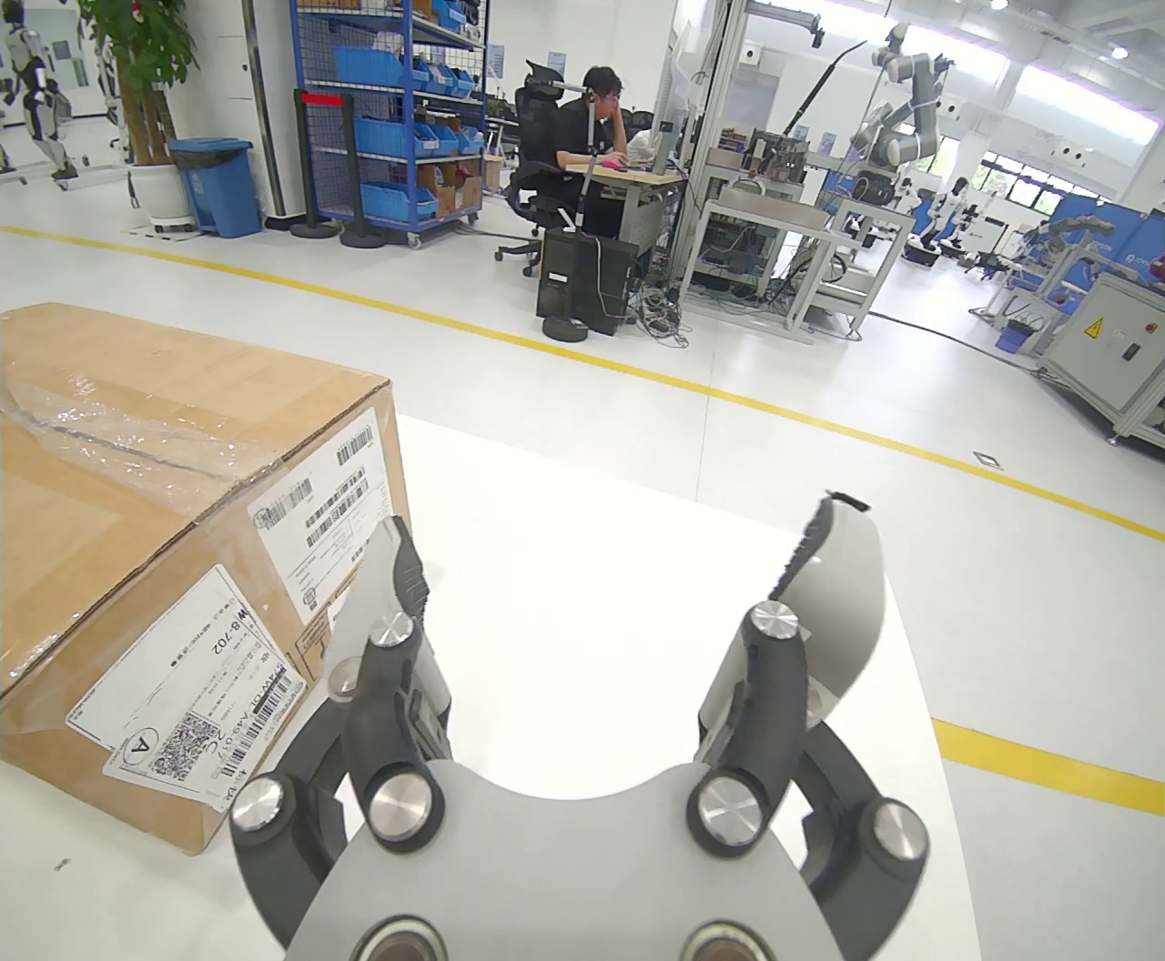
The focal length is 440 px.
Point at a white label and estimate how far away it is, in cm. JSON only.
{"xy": [192, 705], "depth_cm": 20.3}
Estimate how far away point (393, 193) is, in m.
2.859
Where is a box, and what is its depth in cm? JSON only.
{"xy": [196, 495], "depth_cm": 18.9}
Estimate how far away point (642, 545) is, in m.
0.425
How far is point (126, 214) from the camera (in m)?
2.948
